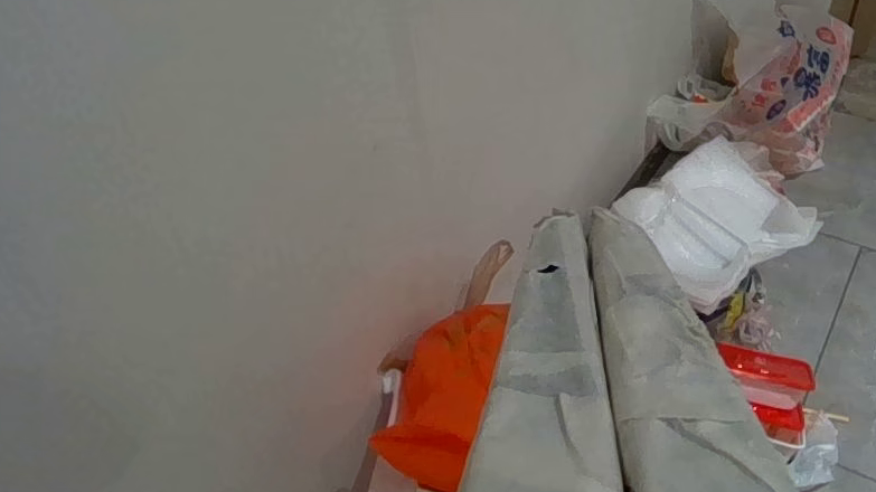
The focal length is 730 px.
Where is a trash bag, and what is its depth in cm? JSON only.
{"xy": [771, 49], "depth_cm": 116.3}
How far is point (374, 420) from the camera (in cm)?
73.4
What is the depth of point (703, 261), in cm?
97.5
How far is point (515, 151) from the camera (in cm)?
81.4
